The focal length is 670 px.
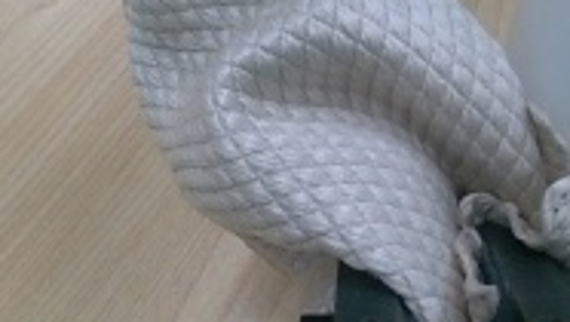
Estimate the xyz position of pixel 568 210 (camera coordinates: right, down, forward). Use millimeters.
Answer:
(38, 6, 86)

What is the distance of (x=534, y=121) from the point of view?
91 mm

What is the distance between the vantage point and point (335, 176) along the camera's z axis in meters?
0.093

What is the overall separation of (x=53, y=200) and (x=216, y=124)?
4.72 inches

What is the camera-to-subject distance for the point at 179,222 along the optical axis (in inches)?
7.52

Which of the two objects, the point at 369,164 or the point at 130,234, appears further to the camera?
the point at 130,234

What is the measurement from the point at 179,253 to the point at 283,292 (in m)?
0.031

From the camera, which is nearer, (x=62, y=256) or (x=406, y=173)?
(x=406, y=173)

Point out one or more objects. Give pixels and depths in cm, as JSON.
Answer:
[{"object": "quilted cloth", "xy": [363, 105], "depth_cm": 9.6}]

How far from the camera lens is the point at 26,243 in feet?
0.634

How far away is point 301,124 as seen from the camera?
96 millimetres

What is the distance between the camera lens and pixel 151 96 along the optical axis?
0.111 meters

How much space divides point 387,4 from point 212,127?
2.9 centimetres

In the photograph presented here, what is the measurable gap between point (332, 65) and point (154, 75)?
0.031m

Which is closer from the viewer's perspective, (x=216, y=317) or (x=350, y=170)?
(x=350, y=170)

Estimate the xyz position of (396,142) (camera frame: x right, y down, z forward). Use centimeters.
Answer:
(1.7, -0.3, 9.7)

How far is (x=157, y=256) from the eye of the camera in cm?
18.7

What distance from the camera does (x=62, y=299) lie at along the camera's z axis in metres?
0.184
